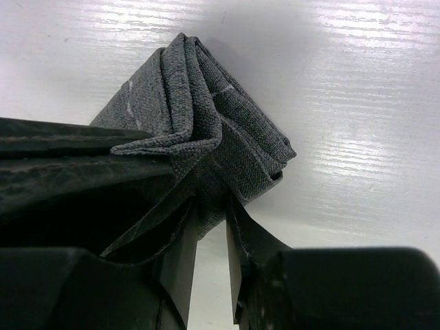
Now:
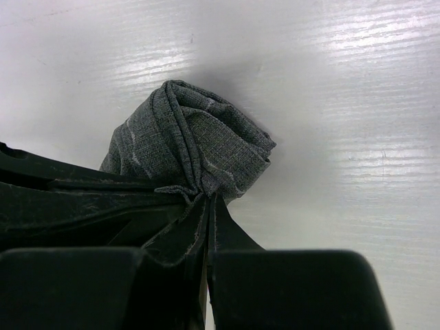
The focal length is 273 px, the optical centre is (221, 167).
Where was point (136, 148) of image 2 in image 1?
moved
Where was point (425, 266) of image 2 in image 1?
hidden
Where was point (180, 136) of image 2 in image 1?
moved
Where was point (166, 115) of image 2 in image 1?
moved
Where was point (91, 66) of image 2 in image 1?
[86, 23]
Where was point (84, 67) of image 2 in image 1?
[75, 23]
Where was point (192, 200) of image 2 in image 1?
moved
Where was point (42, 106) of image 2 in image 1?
[12, 60]
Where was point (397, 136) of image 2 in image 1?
[425, 174]
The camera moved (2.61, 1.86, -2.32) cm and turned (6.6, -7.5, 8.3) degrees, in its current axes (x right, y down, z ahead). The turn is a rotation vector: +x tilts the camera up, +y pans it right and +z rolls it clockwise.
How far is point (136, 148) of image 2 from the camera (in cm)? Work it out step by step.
Match in image 1: it moved, so can't triangulate
Depth by eye ~ 14.6 cm
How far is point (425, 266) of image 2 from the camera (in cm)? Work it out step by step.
Match in image 1: hidden, so can't triangulate
Depth by eye ~ 16.1 cm
